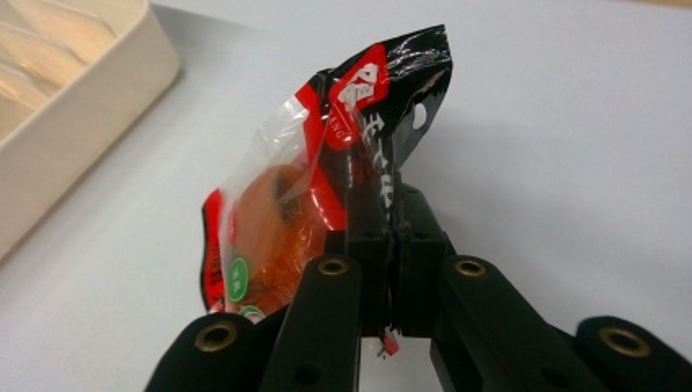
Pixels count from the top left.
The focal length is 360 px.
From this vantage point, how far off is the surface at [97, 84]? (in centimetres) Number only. 20.3
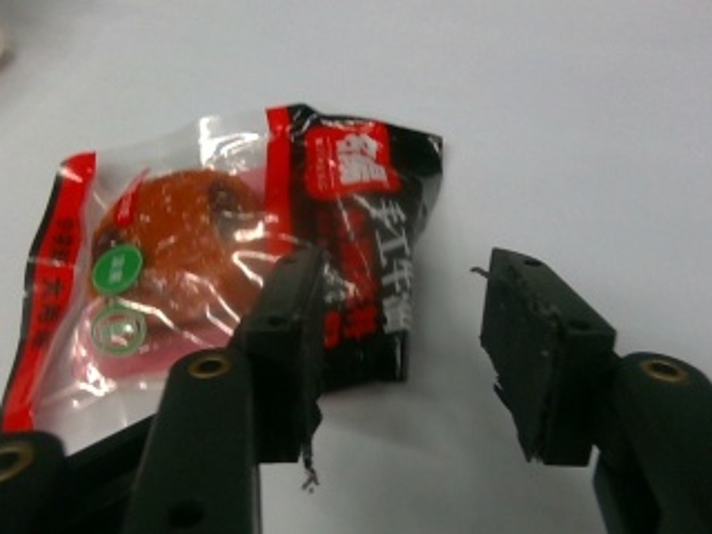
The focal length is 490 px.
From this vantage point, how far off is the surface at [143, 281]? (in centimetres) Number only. 15.4
